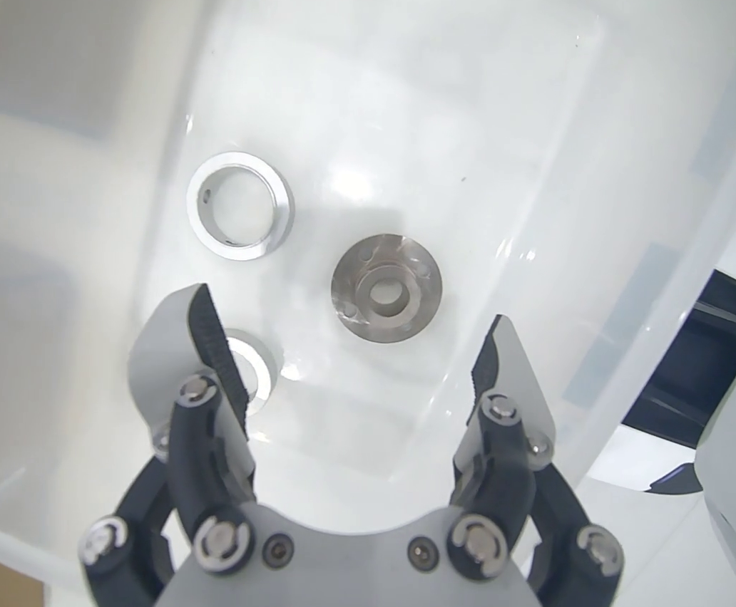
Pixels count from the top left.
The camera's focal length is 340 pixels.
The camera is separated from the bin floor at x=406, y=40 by 15.6 centimetres.
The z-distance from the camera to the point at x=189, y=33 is 15.3 centimetres.
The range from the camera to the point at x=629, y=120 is 16.4 centimetres.
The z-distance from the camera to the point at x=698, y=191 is 17.2 centimetres.
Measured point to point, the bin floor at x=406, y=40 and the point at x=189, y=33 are 10.2 centimetres apart.
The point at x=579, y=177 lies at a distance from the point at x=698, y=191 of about 6.6 centimetres.
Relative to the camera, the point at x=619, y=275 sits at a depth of 18.2 centimetres.
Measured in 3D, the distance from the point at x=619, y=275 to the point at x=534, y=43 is 12.2 centimetres.
